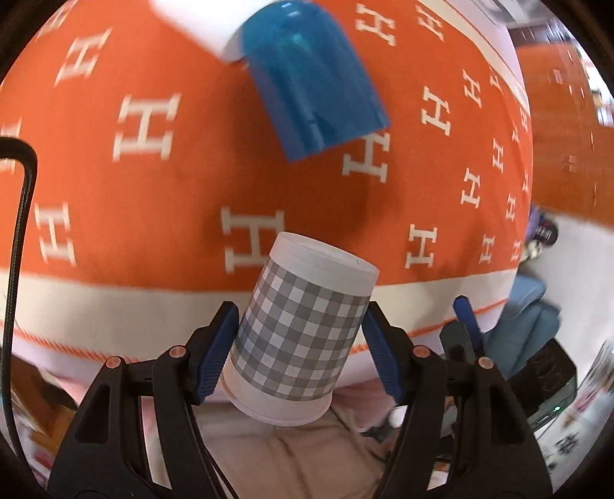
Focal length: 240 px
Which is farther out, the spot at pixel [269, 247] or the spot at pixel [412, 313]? the spot at pixel [412, 313]
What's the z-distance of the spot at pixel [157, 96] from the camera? about 12.3 centimetres
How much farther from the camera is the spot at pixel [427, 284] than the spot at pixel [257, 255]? about 7.8 centimetres
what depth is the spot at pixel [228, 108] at about 14.4 centimetres
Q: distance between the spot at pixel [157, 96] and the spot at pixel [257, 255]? about 14.6 centimetres
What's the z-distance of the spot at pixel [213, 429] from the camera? about 21.9 centimetres
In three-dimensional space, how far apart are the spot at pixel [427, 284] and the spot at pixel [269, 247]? about 20.0 centimetres
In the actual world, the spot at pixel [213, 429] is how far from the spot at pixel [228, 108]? about 35.4 centimetres
